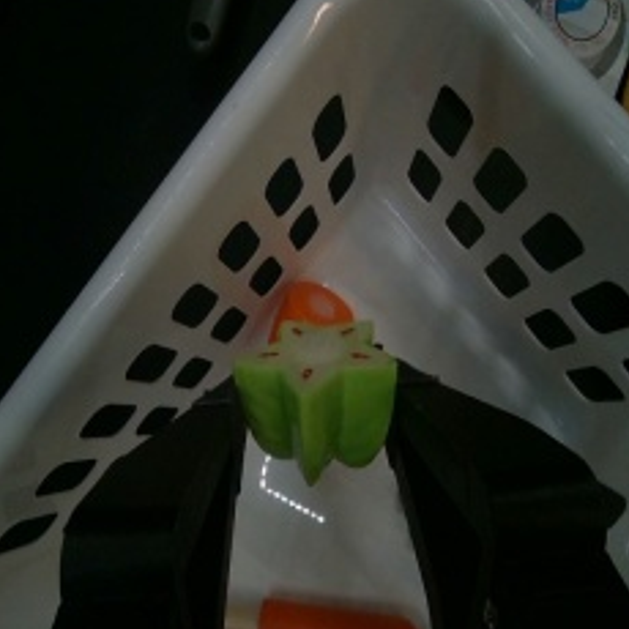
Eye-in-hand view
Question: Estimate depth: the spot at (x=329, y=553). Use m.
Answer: roughly 0.223 metres

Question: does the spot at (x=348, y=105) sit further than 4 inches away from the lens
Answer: yes

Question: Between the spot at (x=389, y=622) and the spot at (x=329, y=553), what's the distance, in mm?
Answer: roughly 38 millimetres

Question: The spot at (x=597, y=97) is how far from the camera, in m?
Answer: roughly 0.116 metres

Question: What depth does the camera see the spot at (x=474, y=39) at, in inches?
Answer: roughly 5.1 inches

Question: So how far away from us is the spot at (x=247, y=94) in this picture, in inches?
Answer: roughly 5.1 inches

